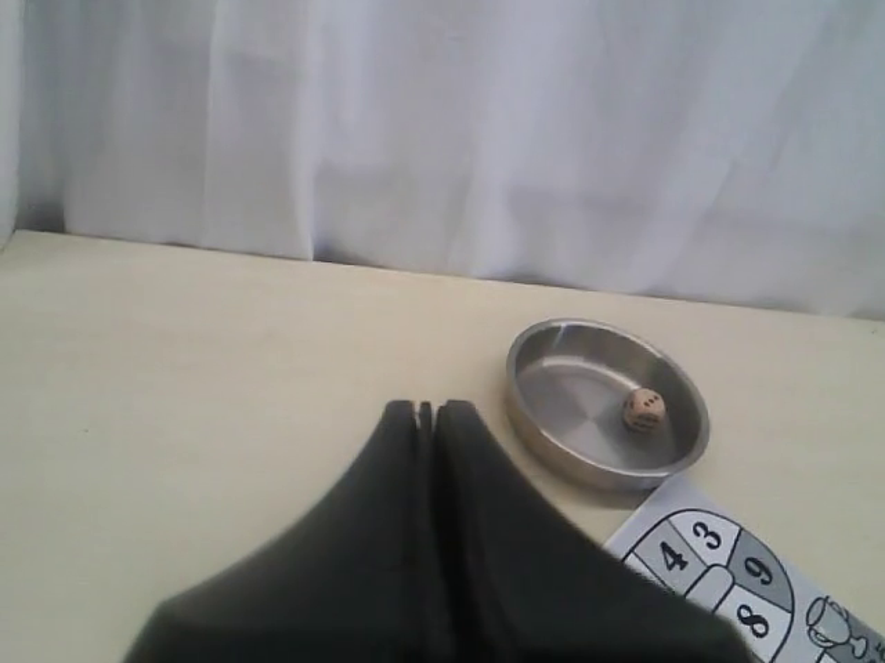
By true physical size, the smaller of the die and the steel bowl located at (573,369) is the die.
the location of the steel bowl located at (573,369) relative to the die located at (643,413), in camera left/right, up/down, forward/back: 5.0 centimeters left, 3.3 centimeters up and 5.9 centimeters forward
